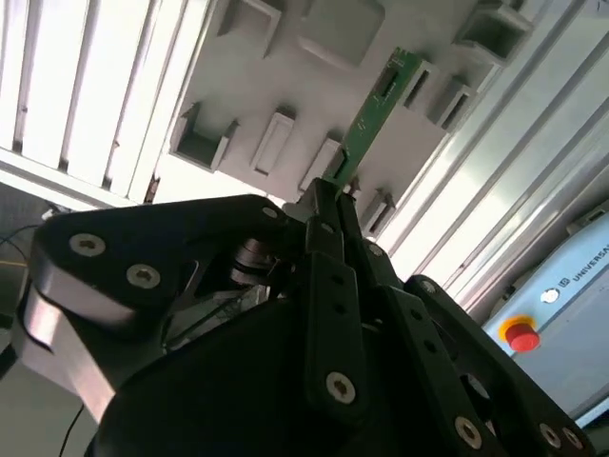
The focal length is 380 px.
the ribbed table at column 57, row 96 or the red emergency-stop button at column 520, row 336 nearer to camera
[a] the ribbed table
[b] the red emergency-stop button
a

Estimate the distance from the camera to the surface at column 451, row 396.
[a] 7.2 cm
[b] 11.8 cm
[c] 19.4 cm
a

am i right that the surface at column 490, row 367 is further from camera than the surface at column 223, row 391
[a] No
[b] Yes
b

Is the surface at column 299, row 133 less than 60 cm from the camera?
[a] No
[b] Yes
b

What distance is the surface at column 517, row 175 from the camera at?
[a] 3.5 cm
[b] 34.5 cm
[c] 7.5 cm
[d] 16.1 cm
b

